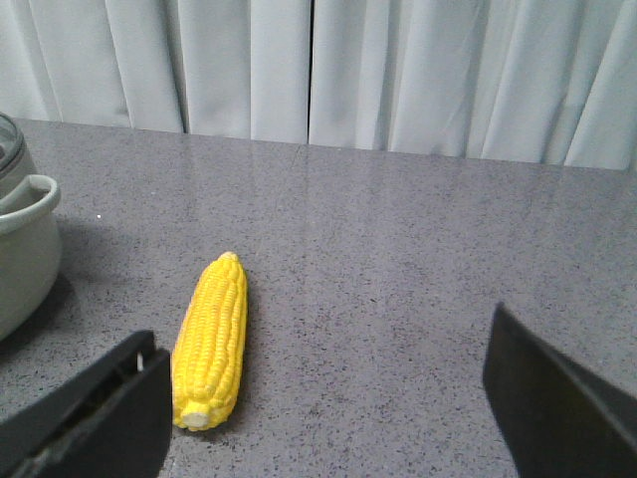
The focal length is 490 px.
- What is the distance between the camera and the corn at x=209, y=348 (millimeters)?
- 336 millimeters
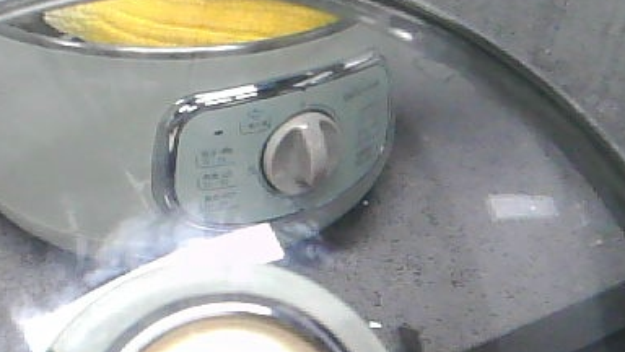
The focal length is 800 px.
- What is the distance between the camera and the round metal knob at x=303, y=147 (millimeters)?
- 365 millimeters
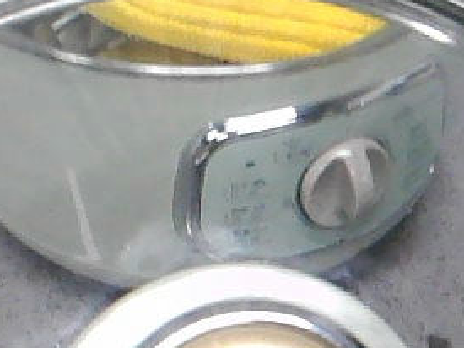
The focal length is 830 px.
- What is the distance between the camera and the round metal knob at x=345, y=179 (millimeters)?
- 328 millimeters
